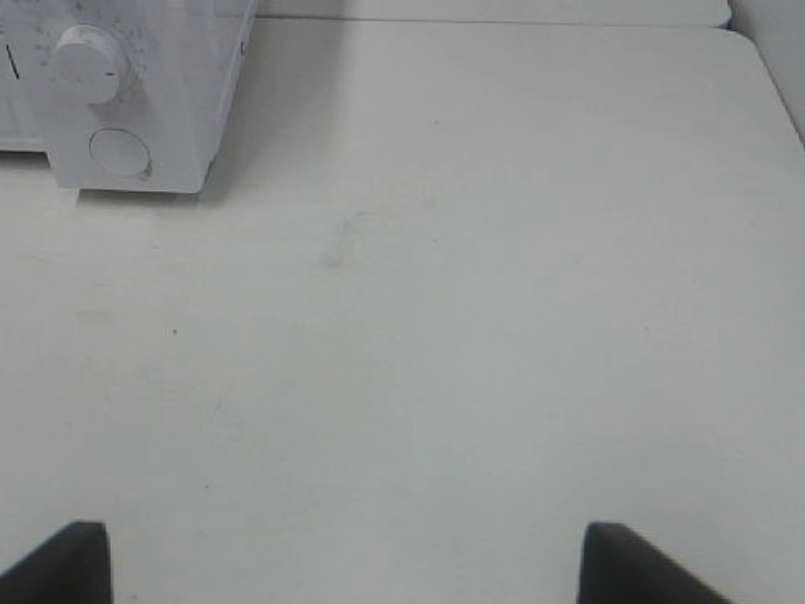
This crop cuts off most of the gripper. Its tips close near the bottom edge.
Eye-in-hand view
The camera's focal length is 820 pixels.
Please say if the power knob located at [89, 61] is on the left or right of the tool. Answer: Left.
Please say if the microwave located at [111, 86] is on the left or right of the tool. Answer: Left.
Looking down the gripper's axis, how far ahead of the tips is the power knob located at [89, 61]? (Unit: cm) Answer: 36.0 cm.
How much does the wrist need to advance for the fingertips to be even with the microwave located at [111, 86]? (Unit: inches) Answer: 14.5 in.
